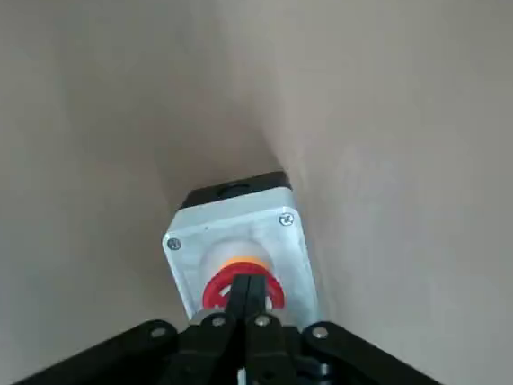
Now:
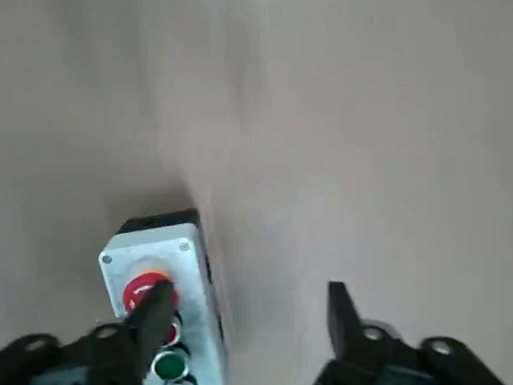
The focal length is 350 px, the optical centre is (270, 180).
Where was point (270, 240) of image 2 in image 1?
[384, 208]
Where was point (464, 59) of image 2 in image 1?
out of view
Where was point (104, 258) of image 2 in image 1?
[170, 242]
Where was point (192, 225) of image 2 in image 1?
[288, 189]
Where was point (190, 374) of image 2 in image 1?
out of view
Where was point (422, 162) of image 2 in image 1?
out of view
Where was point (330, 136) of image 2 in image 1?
[472, 49]
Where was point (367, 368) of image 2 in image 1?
on the gripper
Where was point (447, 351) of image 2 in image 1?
on the gripper
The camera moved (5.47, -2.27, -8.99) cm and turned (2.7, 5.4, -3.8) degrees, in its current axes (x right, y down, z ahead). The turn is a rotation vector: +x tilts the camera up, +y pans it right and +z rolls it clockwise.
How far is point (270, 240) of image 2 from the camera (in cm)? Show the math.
Same point in image 1: (384, 208)
Lens distortion: small
Without the rotation = (384, 208) rotated by (-2.7, -5.4, 3.8) degrees = (346, 230)
Parallax in x = 346 - 270 = 76 px
Pixels from centre = 346 - 270 = 76 px
Depth = (focal length * move right - pixels from centre * move ahead) / parallax = (350 * 5.47 - 76 * (-8.99)) / 76 = (1914.5 - (-683.24)) / 76 = 2597.74 / 76 = 34.2 cm
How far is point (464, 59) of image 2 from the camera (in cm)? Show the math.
Same point in image 1: out of view, so can't triangulate
Depth ~ 31.1 cm
